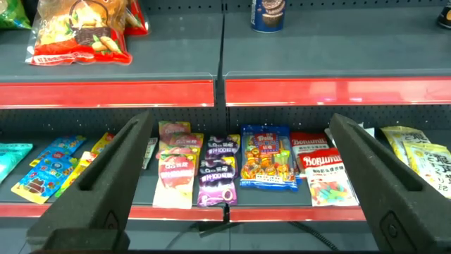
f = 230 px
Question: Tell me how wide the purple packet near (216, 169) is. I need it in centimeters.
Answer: Close to 9.5 cm.

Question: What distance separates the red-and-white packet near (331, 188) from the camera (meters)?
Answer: Looks like 0.637 m.

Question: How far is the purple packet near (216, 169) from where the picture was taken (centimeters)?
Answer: 69.1 cm from the camera.

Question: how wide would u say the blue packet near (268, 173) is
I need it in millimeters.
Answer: 147 mm wide.

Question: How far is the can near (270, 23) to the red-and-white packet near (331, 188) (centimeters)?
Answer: The distance is about 45.8 cm.

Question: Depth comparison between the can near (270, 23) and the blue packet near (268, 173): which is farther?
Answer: I'd go with the blue packet.

